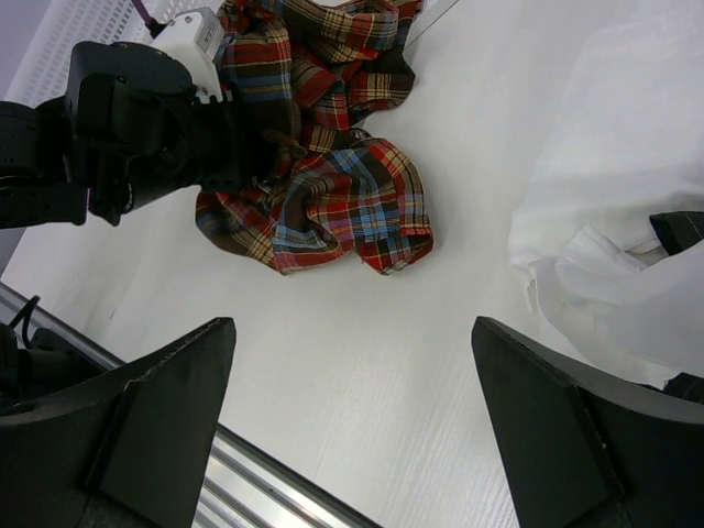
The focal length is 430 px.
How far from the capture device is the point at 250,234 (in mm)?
451

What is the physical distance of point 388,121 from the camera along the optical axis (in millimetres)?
466

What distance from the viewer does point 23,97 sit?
2.064 feet

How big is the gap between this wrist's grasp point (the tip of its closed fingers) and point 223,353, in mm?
43

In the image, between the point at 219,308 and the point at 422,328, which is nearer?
the point at 422,328

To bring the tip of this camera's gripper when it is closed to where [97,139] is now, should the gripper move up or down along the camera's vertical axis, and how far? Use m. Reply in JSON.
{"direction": "up", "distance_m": 0.107}

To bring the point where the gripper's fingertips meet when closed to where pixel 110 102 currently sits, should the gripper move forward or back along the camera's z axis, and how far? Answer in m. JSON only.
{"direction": "forward", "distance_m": 0.131}

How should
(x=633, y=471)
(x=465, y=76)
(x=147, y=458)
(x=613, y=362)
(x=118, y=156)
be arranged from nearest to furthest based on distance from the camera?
(x=633, y=471) < (x=147, y=458) < (x=613, y=362) < (x=118, y=156) < (x=465, y=76)

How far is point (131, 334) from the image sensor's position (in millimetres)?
532

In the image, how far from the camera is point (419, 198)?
0.37m

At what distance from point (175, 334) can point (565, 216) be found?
0.43m

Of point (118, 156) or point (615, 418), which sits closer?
point (615, 418)

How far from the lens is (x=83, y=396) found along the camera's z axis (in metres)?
0.08

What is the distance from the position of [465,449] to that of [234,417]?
233mm

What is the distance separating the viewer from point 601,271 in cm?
27.2

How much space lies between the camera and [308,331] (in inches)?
17.10

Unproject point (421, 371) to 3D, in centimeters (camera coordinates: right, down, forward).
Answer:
(5.7, 9.0, 37.9)

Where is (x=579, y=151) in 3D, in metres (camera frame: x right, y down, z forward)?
(0.194, -0.102, 0.372)

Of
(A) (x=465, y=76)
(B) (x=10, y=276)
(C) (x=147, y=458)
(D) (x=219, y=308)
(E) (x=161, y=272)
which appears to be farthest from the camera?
(B) (x=10, y=276)

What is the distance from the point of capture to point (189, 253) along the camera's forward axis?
52.9cm

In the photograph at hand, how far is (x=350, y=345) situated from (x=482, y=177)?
20.3cm

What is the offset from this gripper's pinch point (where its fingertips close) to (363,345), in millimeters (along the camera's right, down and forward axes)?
(8, 53, 258)

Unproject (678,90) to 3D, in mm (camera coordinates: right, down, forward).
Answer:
(262, -145, 346)

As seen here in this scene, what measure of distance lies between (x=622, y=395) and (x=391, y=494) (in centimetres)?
32.7

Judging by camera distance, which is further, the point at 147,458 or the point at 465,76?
the point at 465,76

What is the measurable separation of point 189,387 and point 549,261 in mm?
287

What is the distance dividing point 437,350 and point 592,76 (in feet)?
0.93
